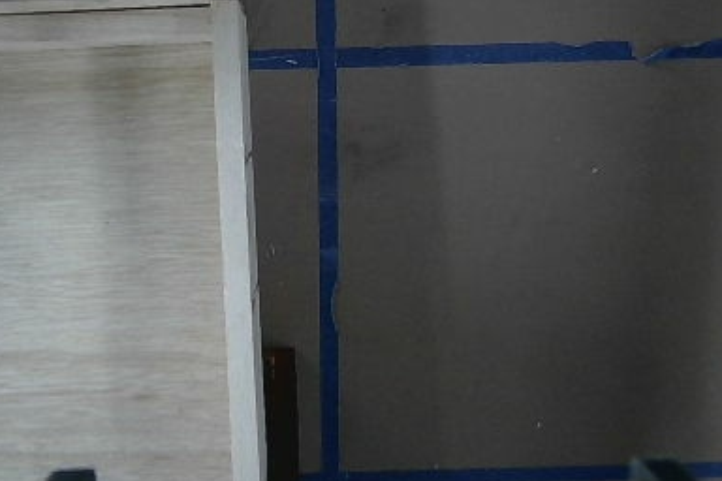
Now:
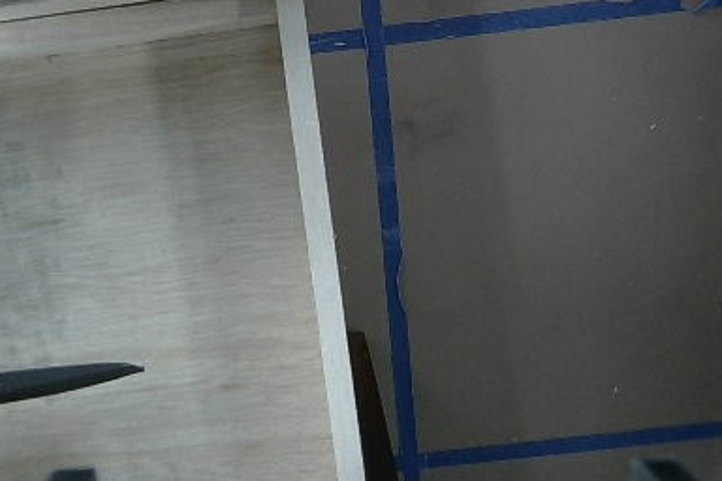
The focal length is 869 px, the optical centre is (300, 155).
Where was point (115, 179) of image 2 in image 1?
[45, 181]
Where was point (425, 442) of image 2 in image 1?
[347, 461]
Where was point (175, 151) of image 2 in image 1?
[107, 159]
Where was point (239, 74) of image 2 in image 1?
[177, 88]
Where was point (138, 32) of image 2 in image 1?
[75, 40]
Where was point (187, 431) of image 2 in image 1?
[96, 437]
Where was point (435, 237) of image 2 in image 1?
[372, 261]
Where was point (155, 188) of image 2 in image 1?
[84, 194]
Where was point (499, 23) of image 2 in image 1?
[451, 55]
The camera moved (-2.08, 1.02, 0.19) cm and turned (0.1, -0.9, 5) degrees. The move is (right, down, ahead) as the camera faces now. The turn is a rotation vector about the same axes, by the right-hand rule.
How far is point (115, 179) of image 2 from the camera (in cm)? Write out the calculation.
In image 1: (45, 181)
Lens distortion: small
With the camera's turn undone = (45, 181) rotated by (-0.1, 0.9, -5) degrees = (63, 204)
Parallax in x = 63 − 115 = -52 px
Pixels from centre = 63 − 300 = -237 px
Depth = (focal length × move right − pixels from centre × move ahead) / parallax = (869 × (-2.08) − (-237) × 0.19) / (-52) = (-1807.52 − (-45.03)) / (-52) = -1762.49 / (-52) = 33.9 cm
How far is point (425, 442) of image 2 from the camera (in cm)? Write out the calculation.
In image 1: (347, 461)
Lens distortion: small
With the camera's turn undone = (347, 461) rotated by (-0.1, 0.9, -5) degrees = (387, 457)
Parallax in x = 387 − 425 = -38 px
Pixels from centre = 387 − 300 = 87 px
Depth = (focal length × move right − pixels from centre × move ahead) / parallax = (869 × (-2.08) − 87 × 0.19) / (-38) = (-1807.52 − 16.53) / (-38) = -1824.05 / (-38) = 48.0 cm
